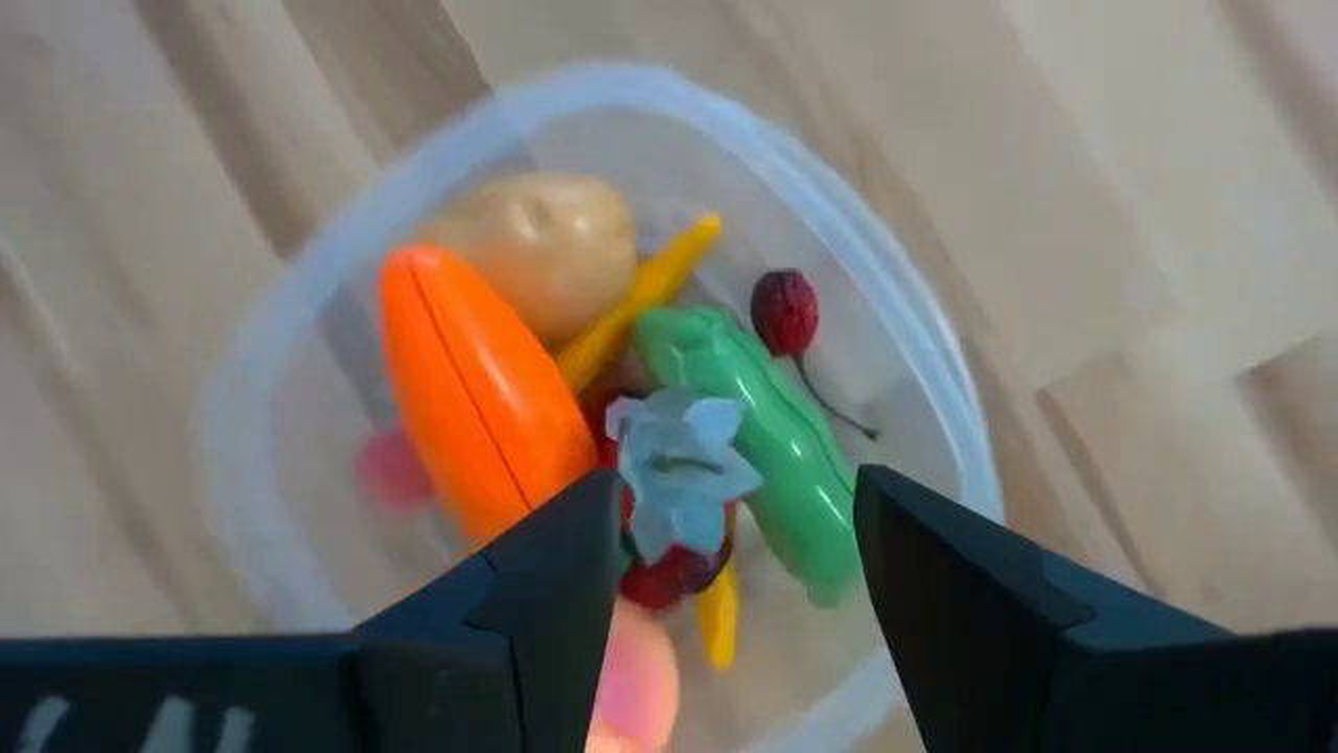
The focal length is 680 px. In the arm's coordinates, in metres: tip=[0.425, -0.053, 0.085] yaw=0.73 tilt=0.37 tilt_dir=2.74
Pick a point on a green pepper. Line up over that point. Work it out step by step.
Green pepper: at (764, 471)
Spot straight below the gripper: (760, 449)
Gap right in the picture ≈ 0.001 m
Gap up in the picture ≈ -0.005 m
Picture right, in the arm's axes = (cos(yaw), sin(yaw)) = (cos(0.73), sin(0.73)) = (0.745, 0.667)
Picture up, in the arm's axes = (-sin(yaw), cos(yaw)) = (-0.667, 0.745)
Move = gap right * picture right + gap up * picture up = 0.001 * (0.745, 0.667) + (-0.005) * (-0.667, 0.745) = (0.004, -0.003) m
New position = tip + move = (0.425, -0.053) + (0.004, -0.003) = (0.429, -0.056) m
Length of the move = sqrt(0.004^2 + (-0.003)^2) = 0.005 m
Lined up before the move (within 0.02 m)? 0.005 < 0.02, so yes
